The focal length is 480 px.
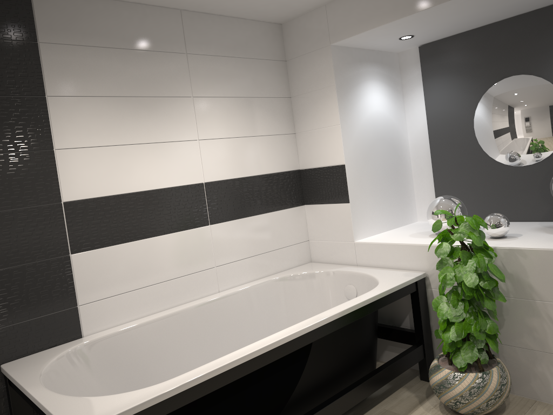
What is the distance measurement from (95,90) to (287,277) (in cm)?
176

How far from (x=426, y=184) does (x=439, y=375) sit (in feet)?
5.66

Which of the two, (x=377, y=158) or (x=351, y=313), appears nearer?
(x=351, y=313)

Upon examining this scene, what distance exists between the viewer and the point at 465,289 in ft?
8.04

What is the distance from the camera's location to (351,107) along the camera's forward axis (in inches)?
136

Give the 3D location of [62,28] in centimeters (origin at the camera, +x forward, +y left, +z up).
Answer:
(257, 115, 87)

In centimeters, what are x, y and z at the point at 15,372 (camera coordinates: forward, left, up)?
(217, 118, -82)

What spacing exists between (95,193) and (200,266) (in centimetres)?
81

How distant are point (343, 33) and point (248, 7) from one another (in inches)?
26.3

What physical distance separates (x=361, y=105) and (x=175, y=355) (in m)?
2.14

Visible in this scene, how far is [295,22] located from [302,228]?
5.09ft

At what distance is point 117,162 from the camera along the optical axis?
2739 mm

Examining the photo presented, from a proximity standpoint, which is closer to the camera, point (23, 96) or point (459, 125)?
point (23, 96)

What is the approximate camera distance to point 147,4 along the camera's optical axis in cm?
291

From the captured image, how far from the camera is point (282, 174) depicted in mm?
3597

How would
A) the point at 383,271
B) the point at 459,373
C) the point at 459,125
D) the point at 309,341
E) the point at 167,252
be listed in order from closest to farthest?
the point at 309,341, the point at 459,373, the point at 167,252, the point at 383,271, the point at 459,125

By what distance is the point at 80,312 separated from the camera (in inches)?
101

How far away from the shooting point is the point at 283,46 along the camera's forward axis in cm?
367

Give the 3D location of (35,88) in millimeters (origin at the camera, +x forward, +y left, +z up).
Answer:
(2467, 1240, 530)

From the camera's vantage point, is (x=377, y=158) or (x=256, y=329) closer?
(x=256, y=329)

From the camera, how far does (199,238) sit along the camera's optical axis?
3081mm

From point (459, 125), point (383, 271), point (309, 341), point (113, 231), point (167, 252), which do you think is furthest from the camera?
point (459, 125)

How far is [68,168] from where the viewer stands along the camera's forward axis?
8.39 feet
